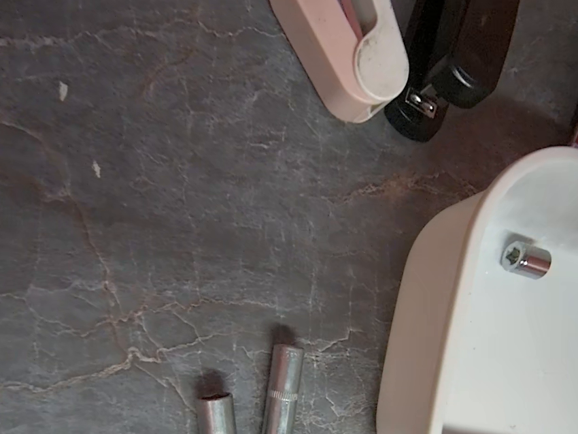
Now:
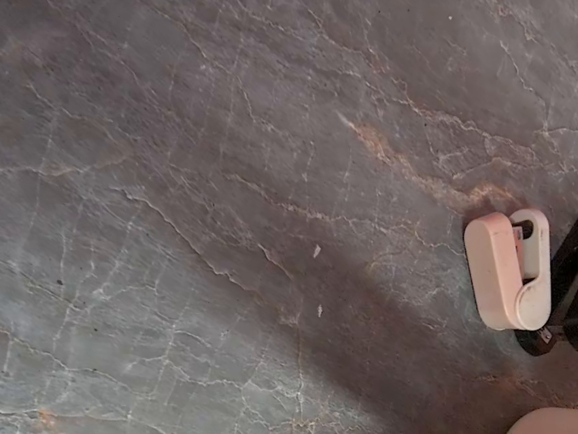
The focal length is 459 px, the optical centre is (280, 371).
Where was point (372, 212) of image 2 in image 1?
[125, 13]
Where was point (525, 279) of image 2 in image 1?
[360, 32]
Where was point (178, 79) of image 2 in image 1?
out of view
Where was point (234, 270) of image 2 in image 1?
out of view
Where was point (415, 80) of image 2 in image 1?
out of view
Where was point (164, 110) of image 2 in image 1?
out of view
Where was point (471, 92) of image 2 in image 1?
out of view
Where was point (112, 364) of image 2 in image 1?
out of view
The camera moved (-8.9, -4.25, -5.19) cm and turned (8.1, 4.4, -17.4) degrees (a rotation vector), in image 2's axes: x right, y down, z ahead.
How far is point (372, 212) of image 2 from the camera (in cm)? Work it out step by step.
Same point in image 1: (125, 13)
Lens distortion: small, but non-square pixels can throw off triangulation
Depth by eye ≈ 25.4 cm
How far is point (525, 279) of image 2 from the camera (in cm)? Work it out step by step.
Same point in image 1: (360, 32)
Lens distortion: small, but non-square pixels can throw off triangulation
Depth by eye ≈ 27.4 cm
